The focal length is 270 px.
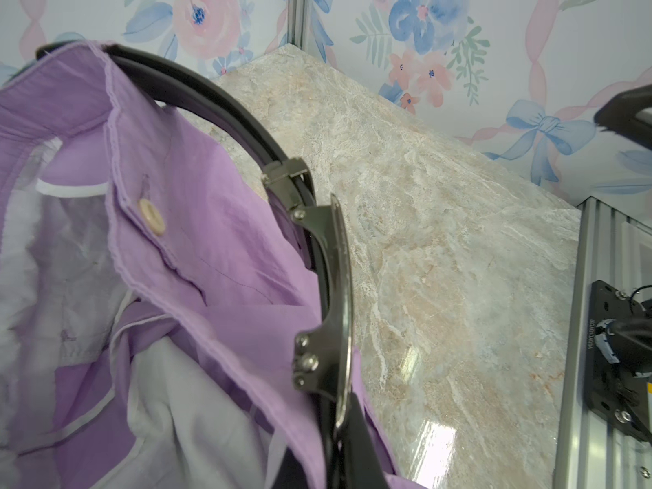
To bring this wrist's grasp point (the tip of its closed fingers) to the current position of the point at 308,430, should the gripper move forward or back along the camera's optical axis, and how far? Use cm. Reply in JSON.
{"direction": "back", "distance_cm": 2.7}

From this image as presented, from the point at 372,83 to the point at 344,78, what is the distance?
3.95 inches

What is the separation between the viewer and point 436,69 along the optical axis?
22.45 inches

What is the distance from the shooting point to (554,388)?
321mm

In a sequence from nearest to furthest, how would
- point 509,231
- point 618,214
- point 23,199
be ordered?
point 23,199 < point 509,231 < point 618,214

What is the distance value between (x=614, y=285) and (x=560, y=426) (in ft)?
0.820

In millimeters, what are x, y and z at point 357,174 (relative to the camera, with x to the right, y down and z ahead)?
(51, -107, 450)

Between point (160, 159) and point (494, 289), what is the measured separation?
411 millimetres

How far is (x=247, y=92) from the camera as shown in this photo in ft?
1.694

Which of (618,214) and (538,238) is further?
(618,214)

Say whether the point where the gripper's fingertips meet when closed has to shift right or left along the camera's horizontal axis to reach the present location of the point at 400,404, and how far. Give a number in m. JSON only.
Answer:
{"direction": "right", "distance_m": 0.077}

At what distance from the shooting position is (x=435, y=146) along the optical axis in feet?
1.704

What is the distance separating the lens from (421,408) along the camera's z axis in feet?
0.943

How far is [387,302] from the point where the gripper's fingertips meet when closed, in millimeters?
261

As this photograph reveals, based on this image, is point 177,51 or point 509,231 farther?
point 177,51

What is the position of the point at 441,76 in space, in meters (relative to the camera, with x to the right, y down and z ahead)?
(0.241, -0.328, 0.573)

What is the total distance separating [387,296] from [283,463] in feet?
0.980

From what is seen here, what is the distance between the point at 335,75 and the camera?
0.594 m

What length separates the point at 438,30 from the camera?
53.0cm

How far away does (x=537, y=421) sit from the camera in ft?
0.981

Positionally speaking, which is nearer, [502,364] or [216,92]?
[216,92]

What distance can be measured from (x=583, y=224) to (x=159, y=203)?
2.109 feet

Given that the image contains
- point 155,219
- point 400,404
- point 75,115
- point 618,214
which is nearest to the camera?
point 155,219

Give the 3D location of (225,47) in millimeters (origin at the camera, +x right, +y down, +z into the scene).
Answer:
(-195, -361, 544)

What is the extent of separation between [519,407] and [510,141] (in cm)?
48.6

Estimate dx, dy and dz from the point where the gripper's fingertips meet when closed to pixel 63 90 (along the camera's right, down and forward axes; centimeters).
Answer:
(-11.7, -11.6, 2.9)

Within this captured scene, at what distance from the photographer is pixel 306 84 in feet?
1.833
